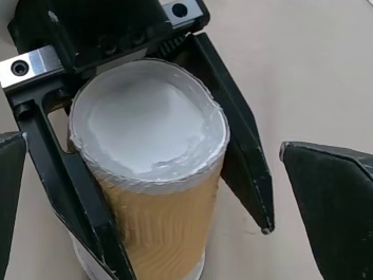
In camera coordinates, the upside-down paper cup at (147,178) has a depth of 12 cm.
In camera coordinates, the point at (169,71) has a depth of 15 cm.
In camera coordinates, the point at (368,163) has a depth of 8 cm.
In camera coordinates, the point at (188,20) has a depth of 15 cm.
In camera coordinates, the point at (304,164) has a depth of 10 cm.
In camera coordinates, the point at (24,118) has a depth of 13 cm.
